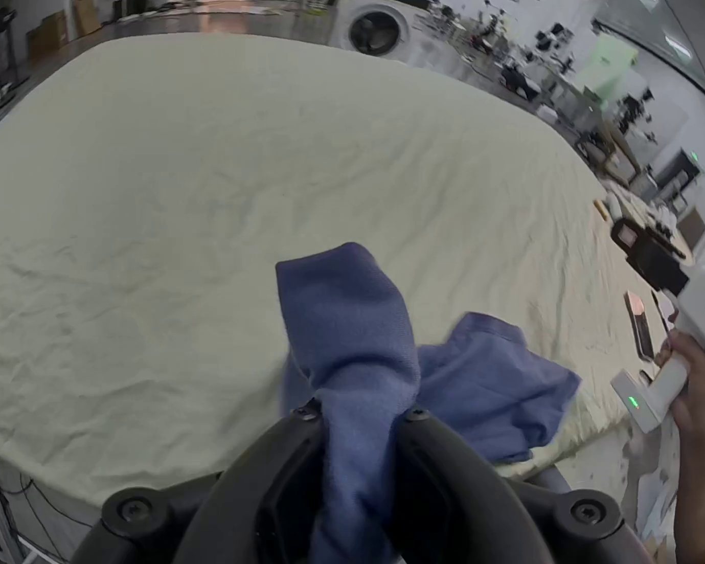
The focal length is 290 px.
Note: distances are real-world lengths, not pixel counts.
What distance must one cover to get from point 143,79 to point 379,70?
0.641 meters

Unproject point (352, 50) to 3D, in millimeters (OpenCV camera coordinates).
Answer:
(-17, -1610, 1595)

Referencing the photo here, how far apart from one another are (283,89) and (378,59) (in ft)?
1.625

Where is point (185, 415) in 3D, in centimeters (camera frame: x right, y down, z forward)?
(-13.9, 11.2, 20.0)

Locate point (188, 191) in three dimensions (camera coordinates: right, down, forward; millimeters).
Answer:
(-204, -110, 312)

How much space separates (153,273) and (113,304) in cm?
5.3

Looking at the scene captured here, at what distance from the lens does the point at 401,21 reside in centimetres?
138.2

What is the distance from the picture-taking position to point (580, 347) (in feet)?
1.142

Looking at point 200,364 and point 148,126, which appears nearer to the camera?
point 200,364

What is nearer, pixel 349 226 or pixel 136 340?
pixel 136 340

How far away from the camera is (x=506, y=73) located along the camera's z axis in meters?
3.389

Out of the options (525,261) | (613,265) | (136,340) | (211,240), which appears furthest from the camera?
(613,265)

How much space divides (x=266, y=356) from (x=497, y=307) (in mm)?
281

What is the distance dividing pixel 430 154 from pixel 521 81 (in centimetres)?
483.3

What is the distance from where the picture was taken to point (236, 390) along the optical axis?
224 millimetres

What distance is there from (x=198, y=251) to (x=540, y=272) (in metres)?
0.483

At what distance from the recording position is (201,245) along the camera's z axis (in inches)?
11.14

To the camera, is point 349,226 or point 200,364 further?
point 349,226

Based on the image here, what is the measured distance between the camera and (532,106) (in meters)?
3.565

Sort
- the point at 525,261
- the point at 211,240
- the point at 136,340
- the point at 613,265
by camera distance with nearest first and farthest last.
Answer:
1. the point at 136,340
2. the point at 211,240
3. the point at 525,261
4. the point at 613,265

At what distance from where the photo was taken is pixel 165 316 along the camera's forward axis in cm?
23.7

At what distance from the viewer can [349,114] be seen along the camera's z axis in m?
0.493

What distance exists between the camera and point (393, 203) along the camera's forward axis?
38.6 centimetres
